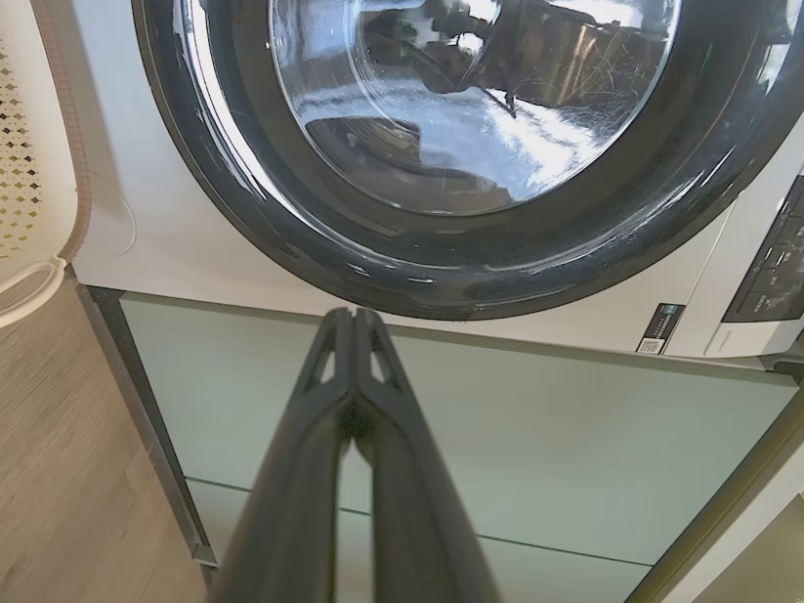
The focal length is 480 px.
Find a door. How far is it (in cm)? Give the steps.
Location: (708, 159)
Opposite edges: (162, 117), (798, 117)
Apparent span = 798 − 162 = 636 px
Actual span ≈ 45.7 cm
Depth = focal length × actual span / apparent span = 480 × 45.7 / 636 = 34.5 cm
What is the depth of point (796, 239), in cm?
38.9
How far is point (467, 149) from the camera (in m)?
0.409
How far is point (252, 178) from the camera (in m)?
0.413
